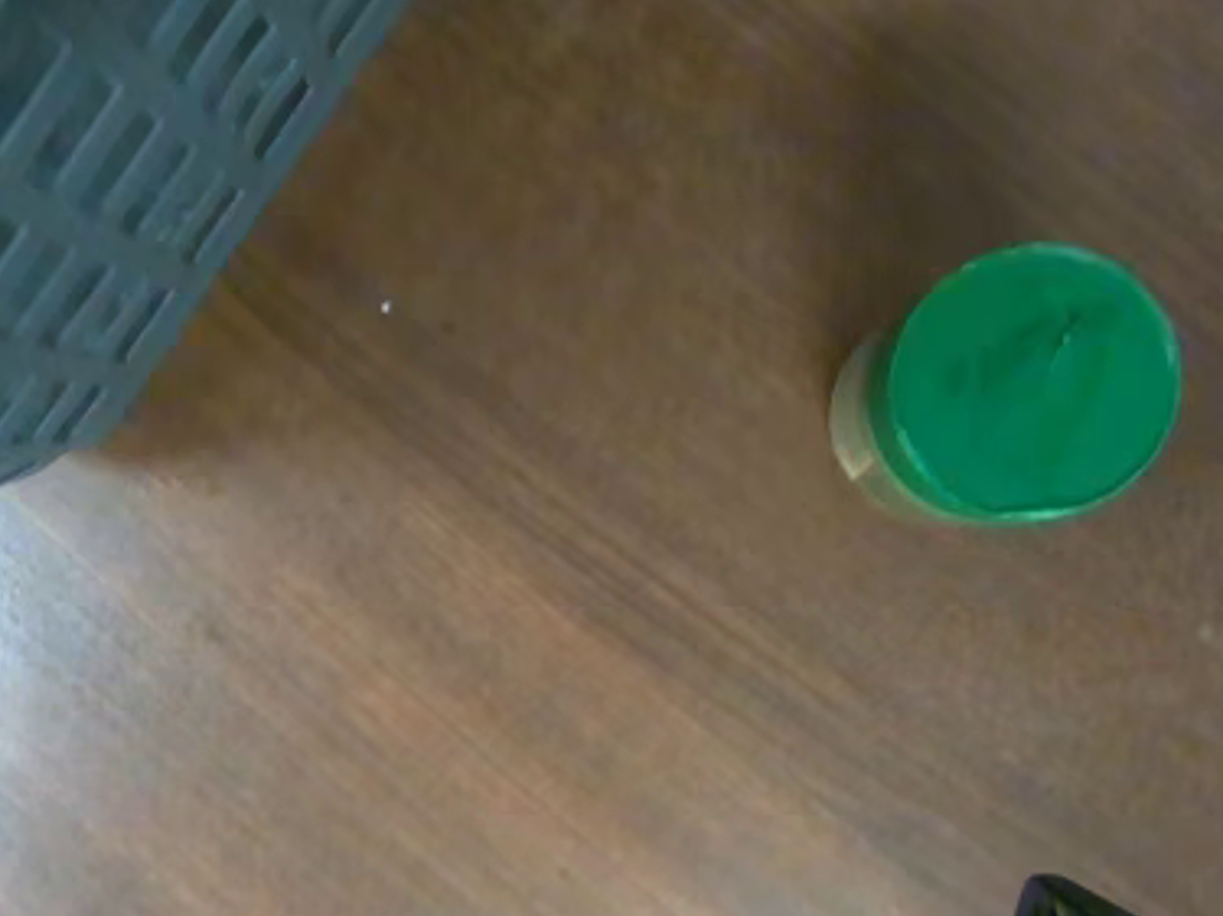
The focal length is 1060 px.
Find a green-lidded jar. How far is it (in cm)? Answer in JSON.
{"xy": [999, 405], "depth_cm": 25.3}
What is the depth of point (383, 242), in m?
0.36
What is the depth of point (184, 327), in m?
0.37
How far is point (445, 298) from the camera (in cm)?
35.8
